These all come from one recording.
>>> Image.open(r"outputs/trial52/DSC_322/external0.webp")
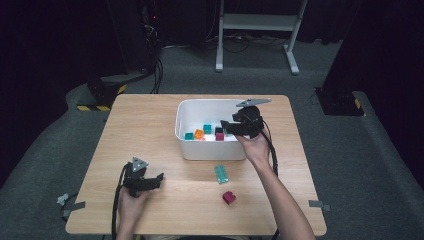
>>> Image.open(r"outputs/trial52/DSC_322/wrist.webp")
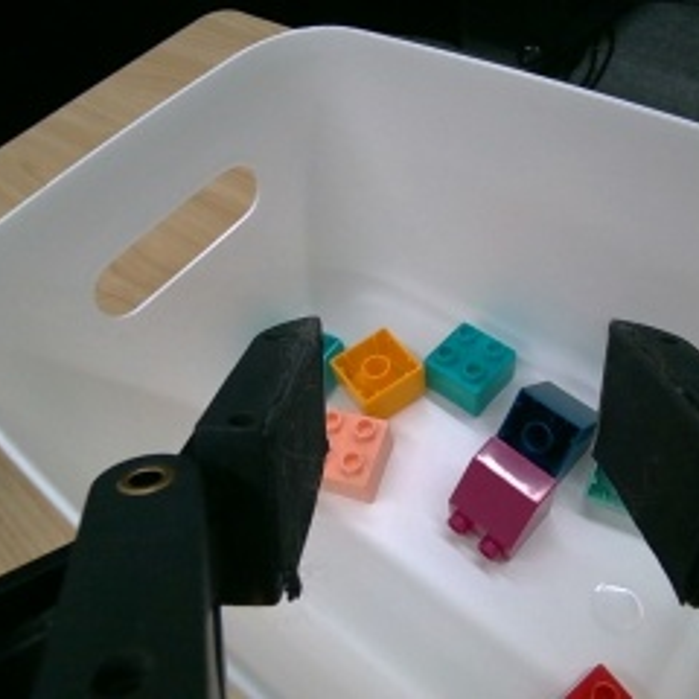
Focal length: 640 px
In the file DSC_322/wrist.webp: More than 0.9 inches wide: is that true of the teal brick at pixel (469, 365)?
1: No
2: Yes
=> 2
